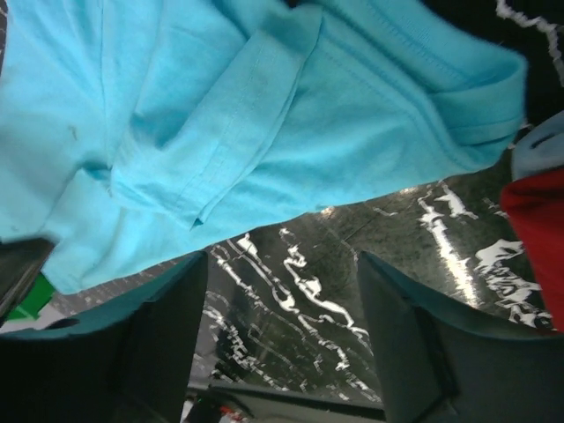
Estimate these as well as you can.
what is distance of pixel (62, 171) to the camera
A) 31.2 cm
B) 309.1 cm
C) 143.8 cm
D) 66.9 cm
A) 31.2 cm
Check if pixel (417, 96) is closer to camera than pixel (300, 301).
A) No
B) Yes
B) Yes
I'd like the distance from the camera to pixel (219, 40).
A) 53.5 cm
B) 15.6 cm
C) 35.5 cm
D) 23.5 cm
B) 15.6 cm
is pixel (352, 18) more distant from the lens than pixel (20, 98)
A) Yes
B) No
B) No
